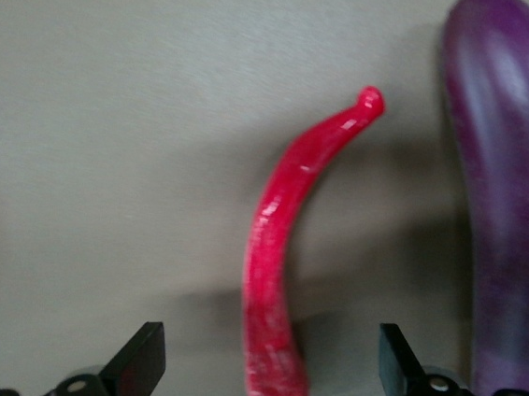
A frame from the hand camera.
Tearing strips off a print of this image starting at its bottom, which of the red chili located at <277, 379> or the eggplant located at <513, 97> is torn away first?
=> The red chili.
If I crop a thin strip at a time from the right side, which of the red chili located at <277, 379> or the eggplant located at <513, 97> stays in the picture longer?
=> The red chili.
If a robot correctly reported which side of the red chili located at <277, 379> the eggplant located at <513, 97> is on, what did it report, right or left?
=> Right.
